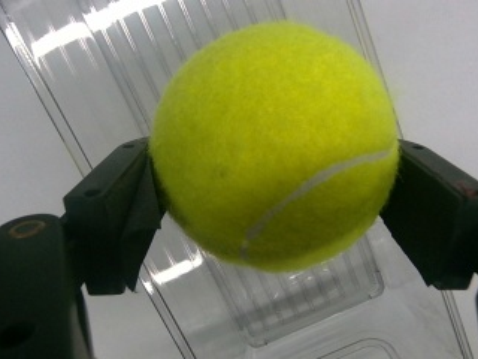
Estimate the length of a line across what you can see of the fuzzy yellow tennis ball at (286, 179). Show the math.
Actual span ~ 5.4 cm
Edge pixels: (239, 30), (313, 264)
Apparent span = sqrt((313 - 239)**2 + (264 - 30)**2) = 245 px
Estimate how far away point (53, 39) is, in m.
0.160
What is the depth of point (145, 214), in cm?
8.5
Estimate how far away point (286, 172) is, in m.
0.059
